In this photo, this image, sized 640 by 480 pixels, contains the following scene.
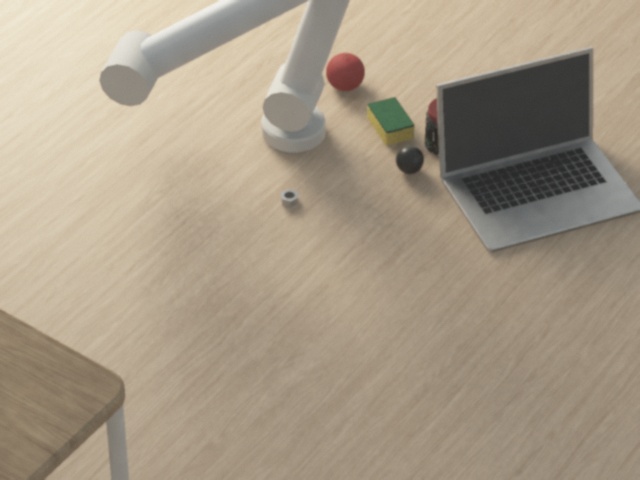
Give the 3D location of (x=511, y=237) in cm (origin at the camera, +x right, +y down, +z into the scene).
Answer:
(36.5, -0.5, 393.3)

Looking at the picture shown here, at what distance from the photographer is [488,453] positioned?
3.552 m

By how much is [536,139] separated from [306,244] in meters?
0.528

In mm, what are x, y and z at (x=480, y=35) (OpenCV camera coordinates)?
(343, -437, 4411)

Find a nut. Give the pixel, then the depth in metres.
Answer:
(289, 195), 4.020 metres

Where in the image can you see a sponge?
(390, 121)

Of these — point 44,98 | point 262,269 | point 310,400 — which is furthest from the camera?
point 44,98

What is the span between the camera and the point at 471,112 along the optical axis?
4.007 meters

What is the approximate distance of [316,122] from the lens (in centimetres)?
413.9

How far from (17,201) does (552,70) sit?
107.3 cm

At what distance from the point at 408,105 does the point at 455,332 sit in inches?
25.72

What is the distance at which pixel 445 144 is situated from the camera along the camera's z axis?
4.020 metres

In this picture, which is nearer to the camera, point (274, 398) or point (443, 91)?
point (274, 398)

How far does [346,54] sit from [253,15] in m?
0.436

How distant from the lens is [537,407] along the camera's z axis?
363.1 centimetres

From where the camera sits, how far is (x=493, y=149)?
13.348ft

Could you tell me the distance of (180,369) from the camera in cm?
368.7

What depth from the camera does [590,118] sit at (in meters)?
4.121

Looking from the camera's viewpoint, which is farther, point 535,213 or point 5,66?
point 5,66
